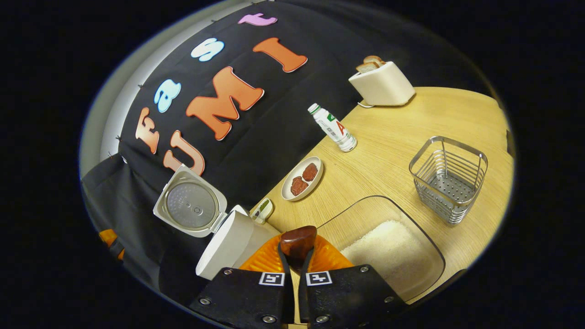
What's the camera's distance to point (191,171)?
=> 38.5 centimetres
What's the camera's distance to point (213,172)?
=> 76.4 centimetres
What's the camera's distance to point (213,123)?
=> 63.9 centimetres
What's the camera's distance to point (324,117)?
=> 38.1 centimetres
What's the camera's distance to point (314,130)?
=> 72.3 centimetres
What's the camera's distance to point (321,252)?
=> 9.1 centimetres
